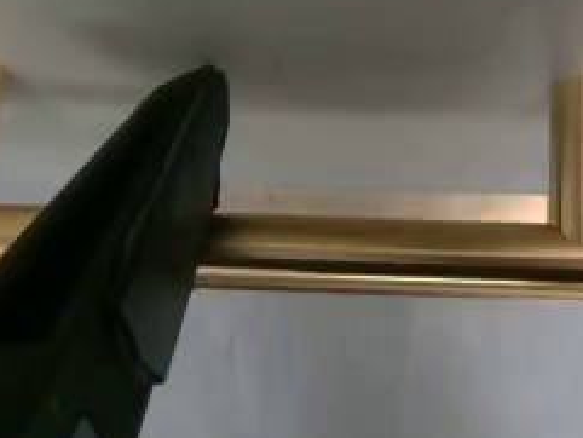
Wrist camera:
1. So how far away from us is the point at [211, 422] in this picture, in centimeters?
about 52.2 centimeters
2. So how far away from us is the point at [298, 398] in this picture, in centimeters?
about 51.2 centimeters
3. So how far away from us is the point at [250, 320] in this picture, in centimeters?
about 52.1 centimeters
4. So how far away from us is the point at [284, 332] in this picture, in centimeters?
about 51.6 centimeters
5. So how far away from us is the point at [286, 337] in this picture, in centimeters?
about 51.6 centimeters
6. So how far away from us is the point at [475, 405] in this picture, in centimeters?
about 48.8 centimeters
